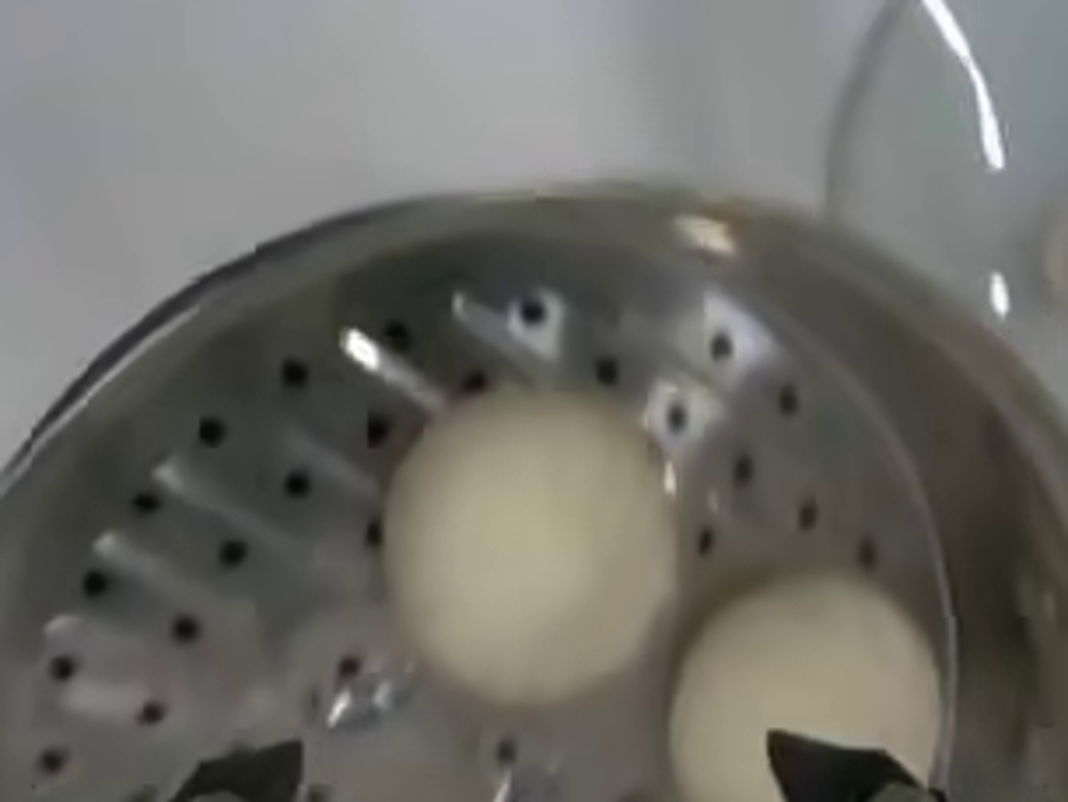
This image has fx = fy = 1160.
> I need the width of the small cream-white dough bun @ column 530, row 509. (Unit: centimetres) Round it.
7 centimetres
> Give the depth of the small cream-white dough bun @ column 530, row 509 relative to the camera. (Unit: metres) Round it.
0.27 metres
